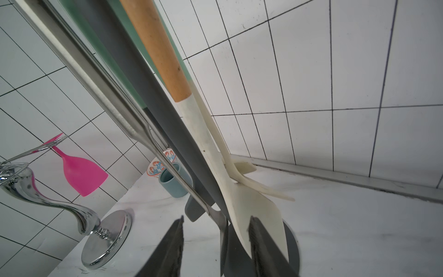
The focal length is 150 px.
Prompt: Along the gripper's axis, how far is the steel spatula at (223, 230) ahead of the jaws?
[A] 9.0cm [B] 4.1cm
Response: A

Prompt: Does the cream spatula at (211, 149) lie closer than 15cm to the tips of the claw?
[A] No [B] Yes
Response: B

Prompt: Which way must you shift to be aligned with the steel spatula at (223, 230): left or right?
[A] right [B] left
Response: A

